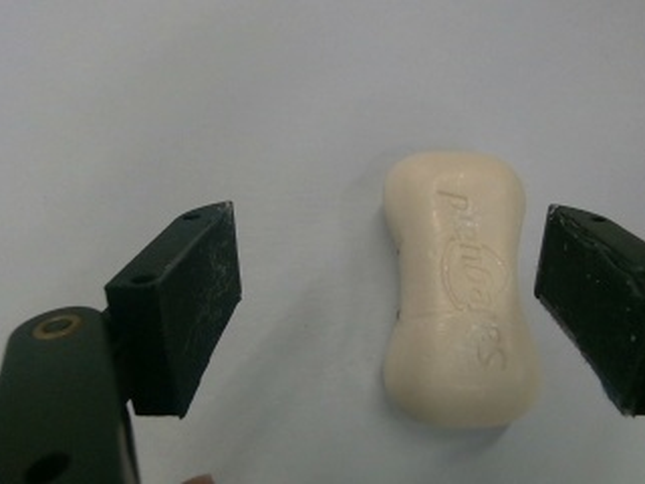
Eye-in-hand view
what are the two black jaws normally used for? They're normally used to grip and hold objects.
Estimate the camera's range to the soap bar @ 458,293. ~13.2 cm.
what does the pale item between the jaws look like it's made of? It looks like it's made of soap.
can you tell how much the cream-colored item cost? No, the photo doesn't show its price.
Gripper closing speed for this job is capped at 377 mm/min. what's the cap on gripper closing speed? The closing speed is capped at 377 mm/min.
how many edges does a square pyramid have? 8 edges
